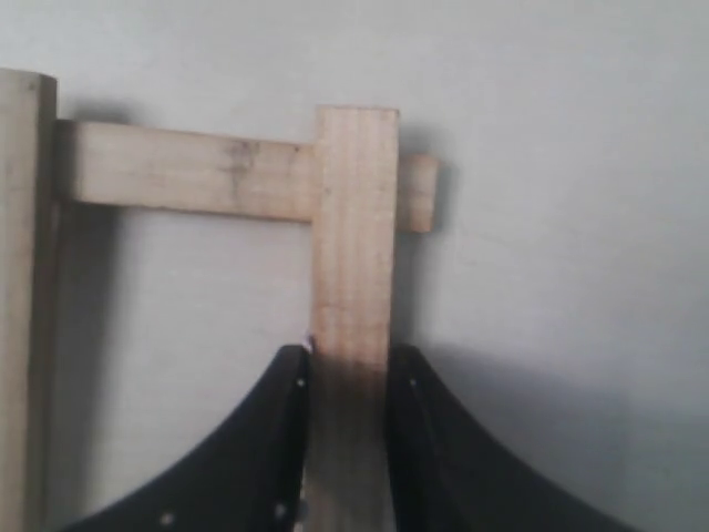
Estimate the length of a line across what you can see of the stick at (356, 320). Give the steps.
Real span ≈ 1.5 cm
Endpoints: (312, 319), (389, 321)
Span in the image = sqrt((389 - 312)^2 + (321 - 319)^2) = 77 px
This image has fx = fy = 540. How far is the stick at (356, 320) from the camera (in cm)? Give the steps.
Depth = focal length * real span / span in the image = 540 * 1.5 / 77 = 10.5 cm
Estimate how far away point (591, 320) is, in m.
0.124
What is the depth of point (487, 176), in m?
0.124
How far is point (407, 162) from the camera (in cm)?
11.2
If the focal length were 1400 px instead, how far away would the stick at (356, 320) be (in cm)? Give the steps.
Depth = focal length * real span / span in the image = 1400 * 1.5 / 77 = 27.3 cm
